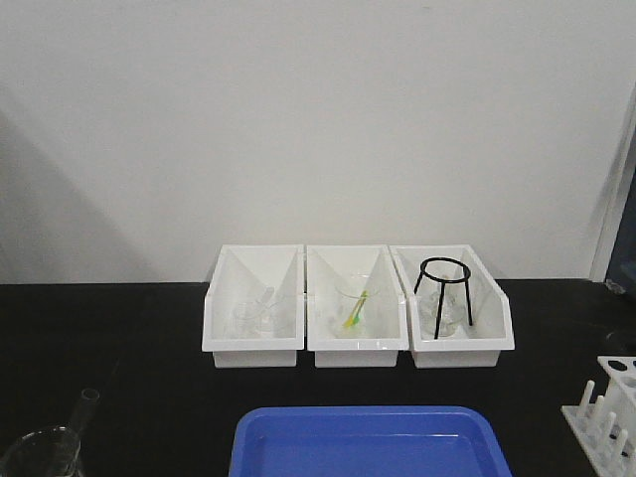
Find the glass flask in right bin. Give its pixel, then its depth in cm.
(453, 325), 86.5 cm
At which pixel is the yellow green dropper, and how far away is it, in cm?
(353, 320), 86.0 cm
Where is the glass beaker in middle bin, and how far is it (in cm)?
(353, 297), 94.1 cm
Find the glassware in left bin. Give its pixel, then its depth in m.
(258, 319), 0.880 m
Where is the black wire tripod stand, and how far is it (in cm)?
(423, 274), 92.7 cm
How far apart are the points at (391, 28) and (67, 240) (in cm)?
73.8
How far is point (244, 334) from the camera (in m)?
0.855
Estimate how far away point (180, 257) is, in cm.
99.4
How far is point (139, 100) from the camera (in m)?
0.875
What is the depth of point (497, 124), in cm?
90.9
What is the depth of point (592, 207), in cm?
97.2
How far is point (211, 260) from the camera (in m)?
0.997
